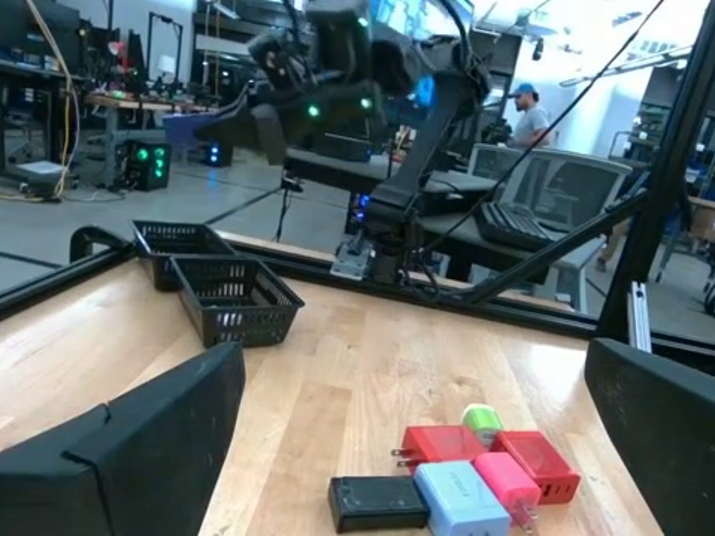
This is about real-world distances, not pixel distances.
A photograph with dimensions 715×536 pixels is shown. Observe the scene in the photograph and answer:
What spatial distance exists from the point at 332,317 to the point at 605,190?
157.6 cm

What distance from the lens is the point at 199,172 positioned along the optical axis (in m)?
5.644

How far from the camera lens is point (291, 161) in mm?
1245

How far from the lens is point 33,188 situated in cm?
380.5

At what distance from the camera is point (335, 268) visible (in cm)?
77.3

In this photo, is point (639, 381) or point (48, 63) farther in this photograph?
point (48, 63)

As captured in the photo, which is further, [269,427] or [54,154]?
[54,154]

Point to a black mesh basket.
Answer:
[238, 299]

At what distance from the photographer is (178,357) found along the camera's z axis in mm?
471

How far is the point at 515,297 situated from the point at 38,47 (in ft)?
14.590

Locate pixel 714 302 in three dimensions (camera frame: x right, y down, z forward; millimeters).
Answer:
(3093, 298, 4074)

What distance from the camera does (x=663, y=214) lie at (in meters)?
0.679

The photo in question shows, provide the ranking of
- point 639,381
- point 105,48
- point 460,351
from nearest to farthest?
point 639,381 < point 460,351 < point 105,48

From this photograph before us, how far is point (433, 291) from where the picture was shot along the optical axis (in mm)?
758

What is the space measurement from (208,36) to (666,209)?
16.700ft

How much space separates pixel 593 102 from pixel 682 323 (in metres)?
2.175

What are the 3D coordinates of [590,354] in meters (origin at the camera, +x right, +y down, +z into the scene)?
(0.052, 0.019, 0.105)

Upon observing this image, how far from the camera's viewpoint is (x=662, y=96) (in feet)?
14.233
